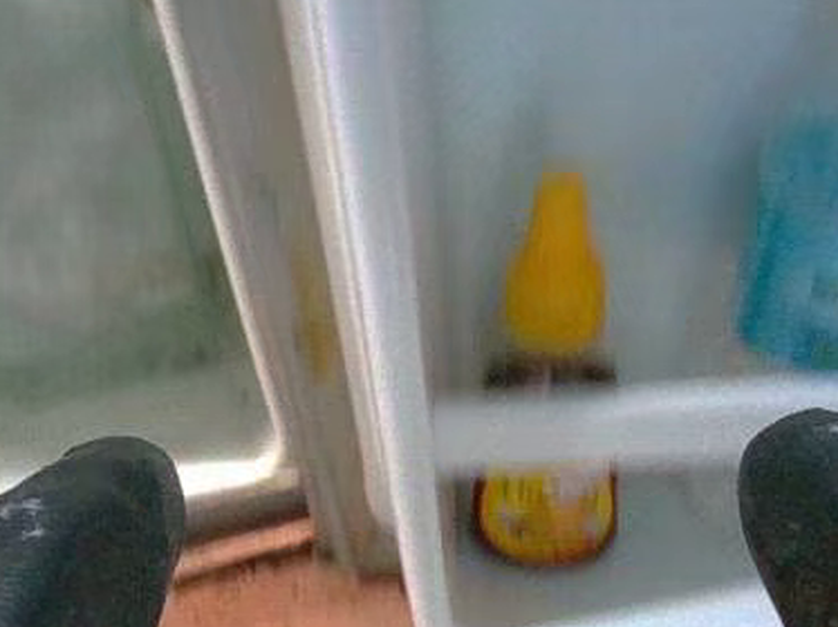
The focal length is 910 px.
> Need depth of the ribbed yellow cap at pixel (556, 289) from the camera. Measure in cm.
Close to 25.9 centimeters.
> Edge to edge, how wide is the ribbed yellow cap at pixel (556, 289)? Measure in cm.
The ribbed yellow cap at pixel (556, 289): about 2.5 centimeters.
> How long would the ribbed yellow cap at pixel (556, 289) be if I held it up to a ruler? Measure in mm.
Roughly 51 millimeters.
